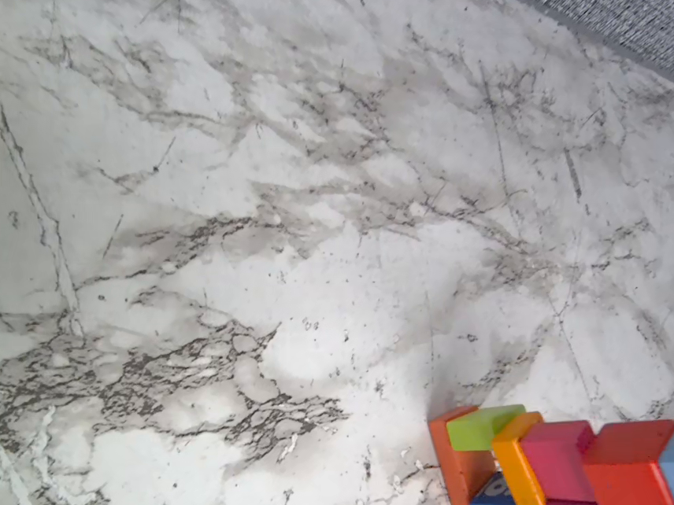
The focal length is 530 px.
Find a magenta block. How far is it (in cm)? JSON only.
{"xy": [555, 445], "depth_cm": 23.6}
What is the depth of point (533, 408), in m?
0.36
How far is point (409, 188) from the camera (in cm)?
33.7
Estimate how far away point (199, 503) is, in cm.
22.6
